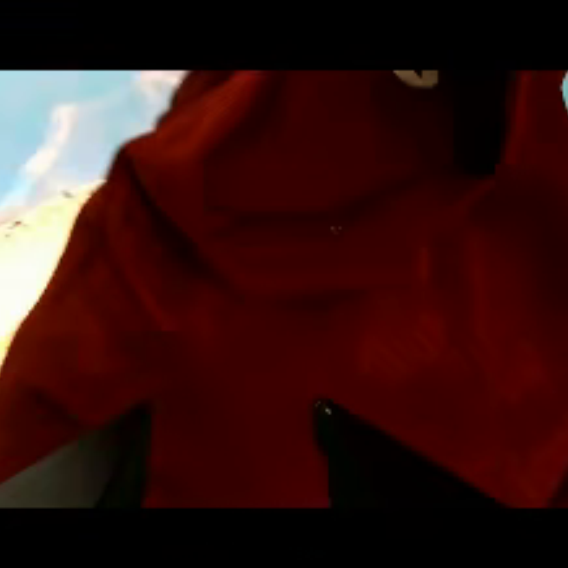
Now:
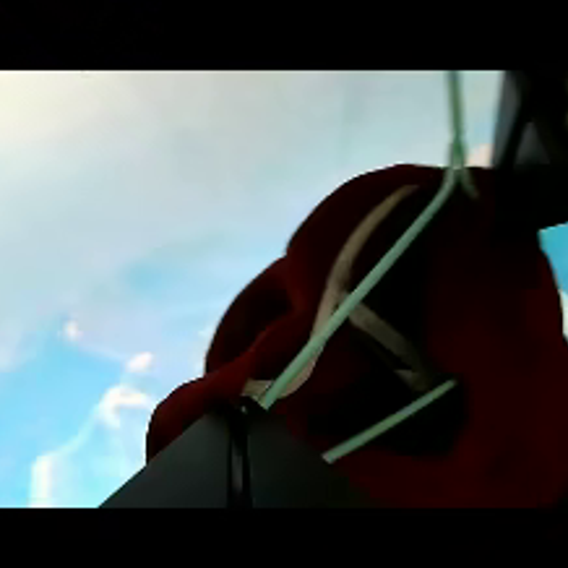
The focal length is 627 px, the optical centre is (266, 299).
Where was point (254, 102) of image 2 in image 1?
out of view
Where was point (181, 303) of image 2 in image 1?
out of view
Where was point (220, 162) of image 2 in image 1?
out of view
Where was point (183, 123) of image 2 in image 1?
out of view
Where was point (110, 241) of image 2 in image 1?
out of view
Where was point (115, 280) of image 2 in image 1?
out of view
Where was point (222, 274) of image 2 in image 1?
out of view
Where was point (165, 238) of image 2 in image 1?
out of view
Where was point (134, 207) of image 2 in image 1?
out of view
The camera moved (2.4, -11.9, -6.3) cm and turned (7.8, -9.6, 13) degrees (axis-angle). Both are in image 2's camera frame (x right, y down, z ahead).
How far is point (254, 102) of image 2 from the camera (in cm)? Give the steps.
In image 1: out of view, so can't triangulate
Estimated depth ≈ 53.3 cm
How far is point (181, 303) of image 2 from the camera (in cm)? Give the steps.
In image 1: out of view, so can't triangulate
Estimated depth ≈ 44.3 cm
